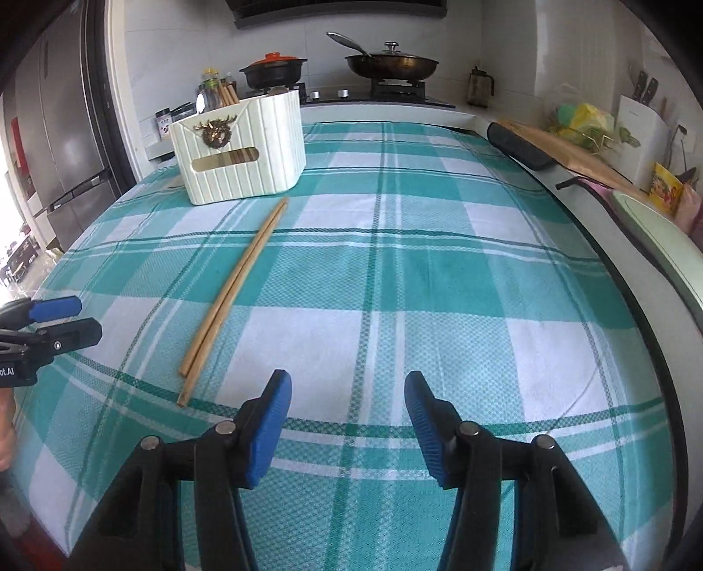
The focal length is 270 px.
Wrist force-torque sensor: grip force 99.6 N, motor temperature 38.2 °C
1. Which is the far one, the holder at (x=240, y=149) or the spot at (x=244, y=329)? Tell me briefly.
the holder at (x=240, y=149)
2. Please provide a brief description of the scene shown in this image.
A robot gripper is positioned over a table in a kitchen, where wooden sticks and a cream-coloured container rest on a checked cloth, with cookware on a stove in the background.
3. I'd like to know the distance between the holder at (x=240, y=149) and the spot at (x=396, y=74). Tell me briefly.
roughly 69cm
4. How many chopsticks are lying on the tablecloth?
Two chopsticks
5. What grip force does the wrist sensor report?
The reported grip force is 99.6 N.
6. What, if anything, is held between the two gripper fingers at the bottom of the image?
The gripper is not holding anything.
